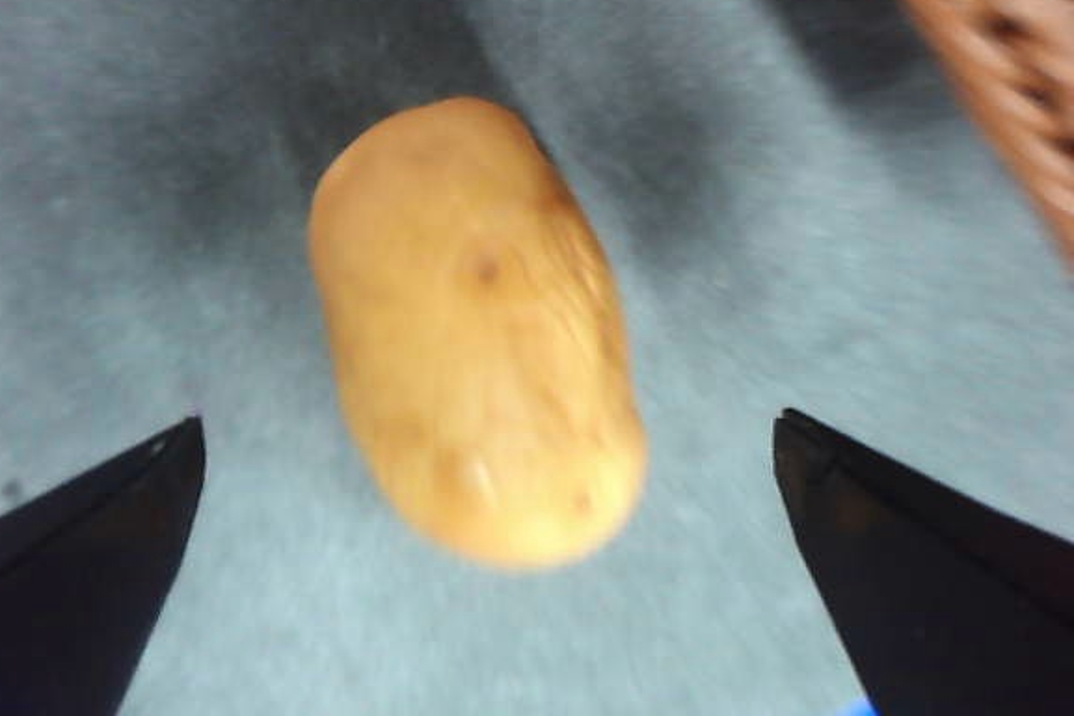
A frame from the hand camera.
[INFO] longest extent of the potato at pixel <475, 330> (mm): 83
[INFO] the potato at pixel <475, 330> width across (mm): 53
